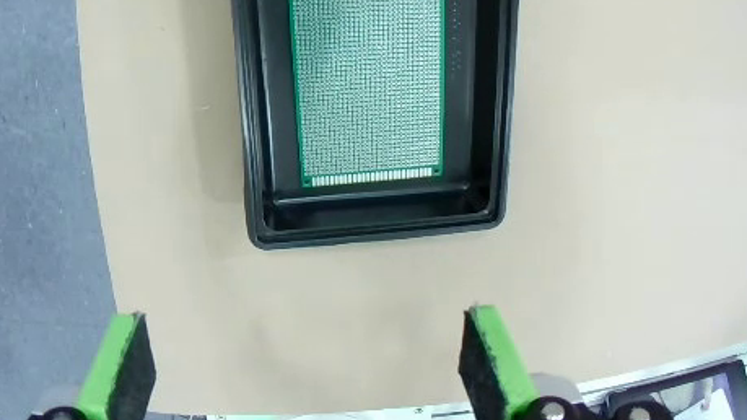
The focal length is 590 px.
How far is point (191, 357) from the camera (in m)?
0.369
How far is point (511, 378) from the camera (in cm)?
11.4
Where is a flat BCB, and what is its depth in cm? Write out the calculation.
Pixel: (368, 77)
Endpoints: (296, 77), (444, 68)
Span in pixels = √((444 − 296)² + (77 − 68)²) = 148 px
Real span ≈ 7.8 cm
Depth = focal length × real span / span in pixels = 590 × 7.8 / 148 = 31.1 cm
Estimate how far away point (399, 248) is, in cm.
34.6
